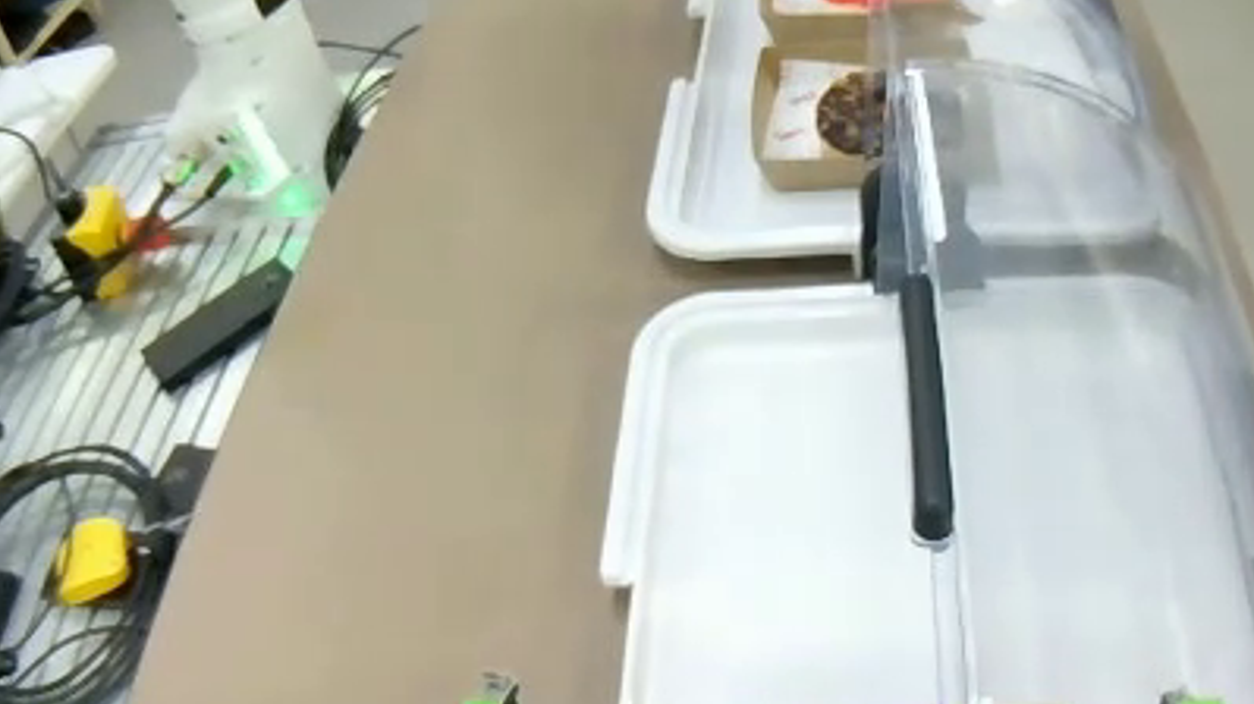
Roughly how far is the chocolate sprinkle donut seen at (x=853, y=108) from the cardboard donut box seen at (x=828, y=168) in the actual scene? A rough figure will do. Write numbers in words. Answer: fifty-four millimetres
